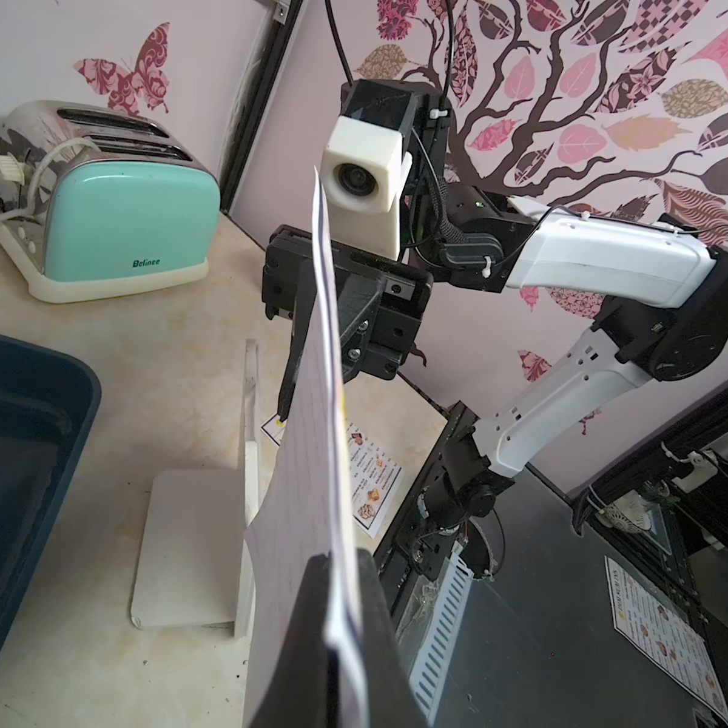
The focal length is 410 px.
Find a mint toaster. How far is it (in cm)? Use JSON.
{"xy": [111, 231], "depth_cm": 53.3}
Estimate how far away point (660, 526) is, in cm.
93.0
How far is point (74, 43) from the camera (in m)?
0.598
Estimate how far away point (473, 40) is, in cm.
68.2
